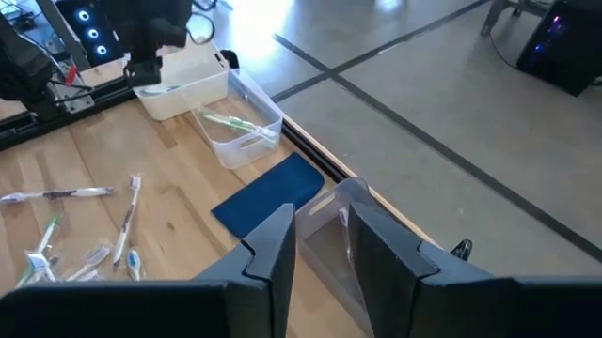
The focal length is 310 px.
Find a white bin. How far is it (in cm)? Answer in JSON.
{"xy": [193, 70], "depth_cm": 73.2}
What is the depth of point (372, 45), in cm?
246.9
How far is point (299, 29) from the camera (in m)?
2.63
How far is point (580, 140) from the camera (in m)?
1.85
